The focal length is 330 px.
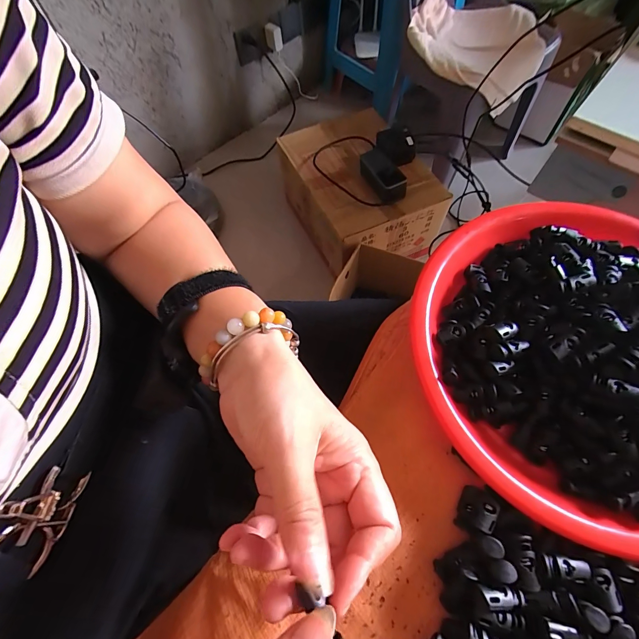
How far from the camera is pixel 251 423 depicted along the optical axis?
0.17m

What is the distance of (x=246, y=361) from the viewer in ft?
0.62

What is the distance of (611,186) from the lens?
44.5cm

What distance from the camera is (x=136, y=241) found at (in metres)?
0.26

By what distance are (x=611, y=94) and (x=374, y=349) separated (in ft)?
1.53

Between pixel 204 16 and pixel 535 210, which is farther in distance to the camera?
pixel 204 16

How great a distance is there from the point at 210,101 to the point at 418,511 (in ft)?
3.95

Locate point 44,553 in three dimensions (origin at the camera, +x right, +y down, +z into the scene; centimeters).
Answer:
(-15.7, 13.3, 19.3)

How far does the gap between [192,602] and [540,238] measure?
0.38 meters

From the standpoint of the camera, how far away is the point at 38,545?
0.623 ft

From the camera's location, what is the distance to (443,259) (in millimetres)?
278

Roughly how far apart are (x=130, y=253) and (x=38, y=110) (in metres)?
0.11

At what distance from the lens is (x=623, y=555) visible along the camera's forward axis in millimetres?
185

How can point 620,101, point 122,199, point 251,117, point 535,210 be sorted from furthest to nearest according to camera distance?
point 251,117 > point 620,101 > point 535,210 > point 122,199

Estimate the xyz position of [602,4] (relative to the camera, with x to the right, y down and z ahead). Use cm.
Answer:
(95.6, -106.2, 111.4)

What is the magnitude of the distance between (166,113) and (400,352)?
103.8cm

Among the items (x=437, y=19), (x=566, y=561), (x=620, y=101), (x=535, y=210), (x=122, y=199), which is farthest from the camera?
(x=437, y=19)

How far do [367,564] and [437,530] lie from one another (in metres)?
0.09

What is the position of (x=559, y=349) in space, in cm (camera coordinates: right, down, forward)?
(15.7, 2.0, 21.5)

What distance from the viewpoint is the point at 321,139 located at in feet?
2.69

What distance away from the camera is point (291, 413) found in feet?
0.53

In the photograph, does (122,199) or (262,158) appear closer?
(122,199)

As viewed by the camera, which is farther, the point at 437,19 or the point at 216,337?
the point at 437,19
